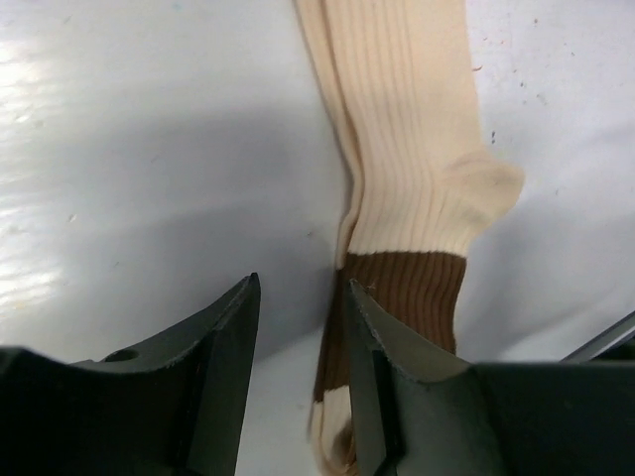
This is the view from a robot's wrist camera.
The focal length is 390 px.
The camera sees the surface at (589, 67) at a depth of 23.4 centimetres.
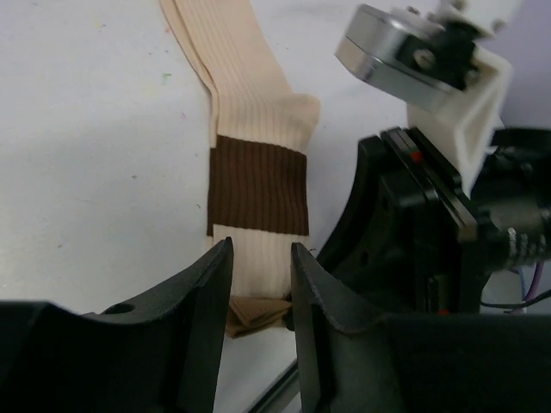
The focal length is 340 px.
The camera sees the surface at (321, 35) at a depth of 34.3 centimetres.
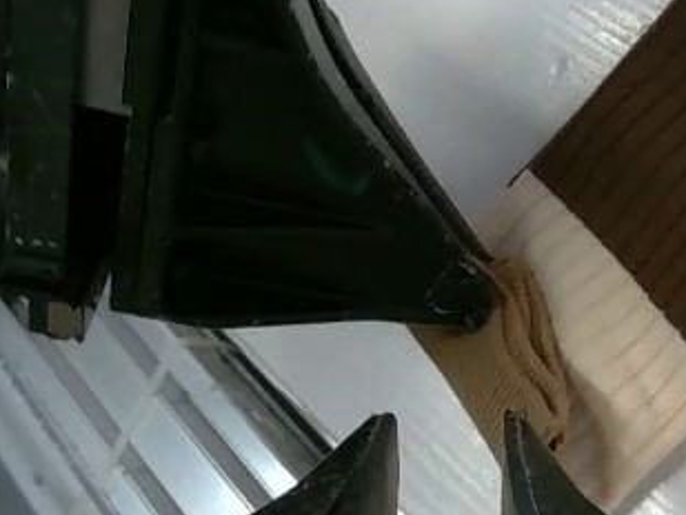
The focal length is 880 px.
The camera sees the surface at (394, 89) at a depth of 26.2 centimetres.
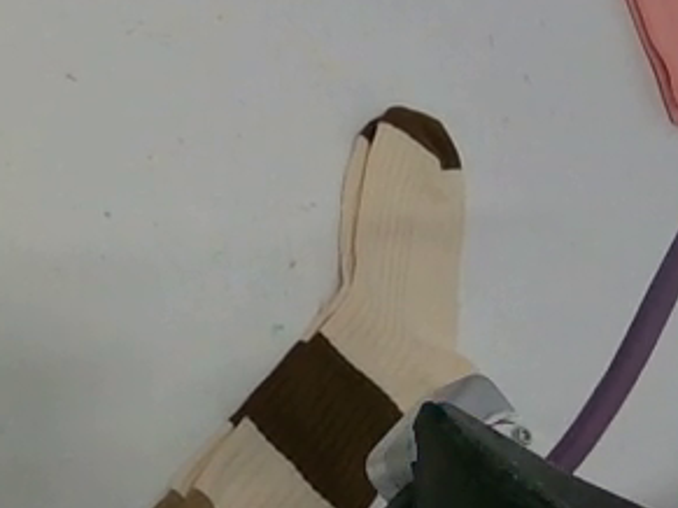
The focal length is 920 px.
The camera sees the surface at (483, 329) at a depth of 54.2 centimetres.
